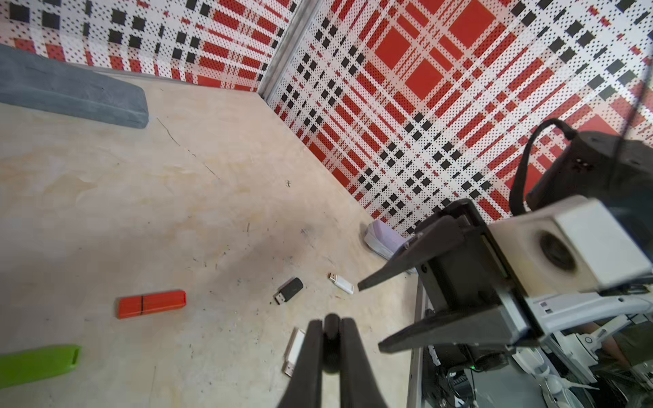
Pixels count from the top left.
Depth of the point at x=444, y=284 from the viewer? About 189 mm
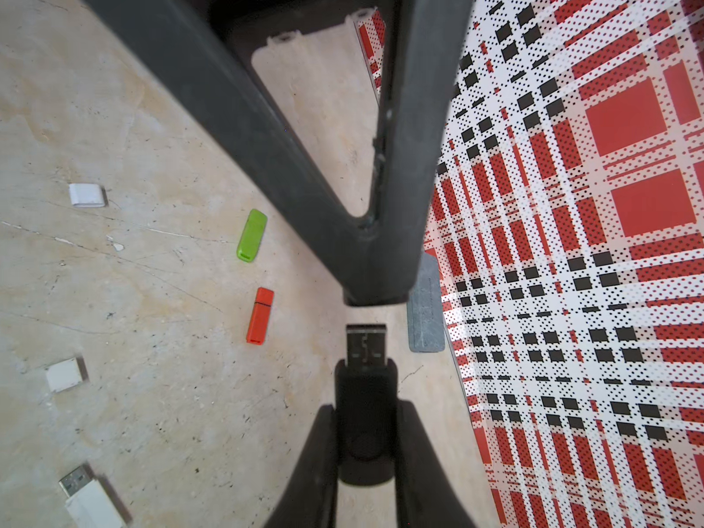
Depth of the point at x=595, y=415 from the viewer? About 472 mm
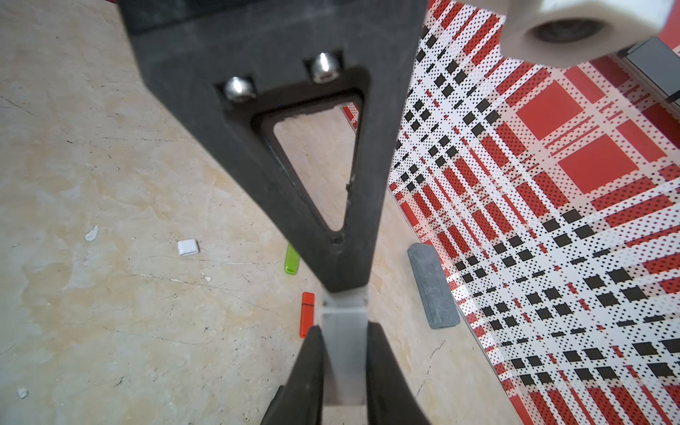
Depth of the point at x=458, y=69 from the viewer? About 524 mm
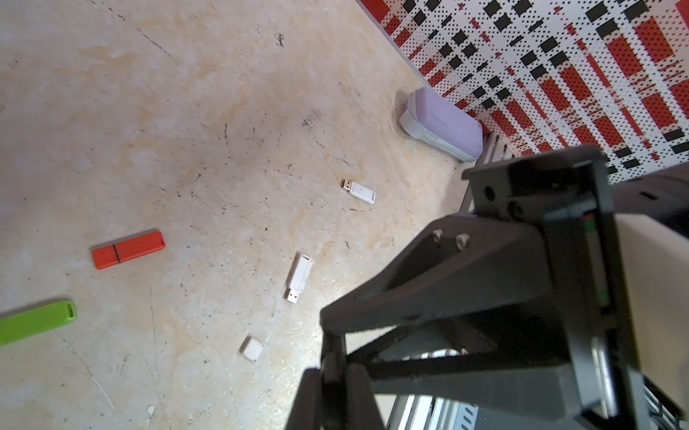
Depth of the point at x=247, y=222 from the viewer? About 336 mm
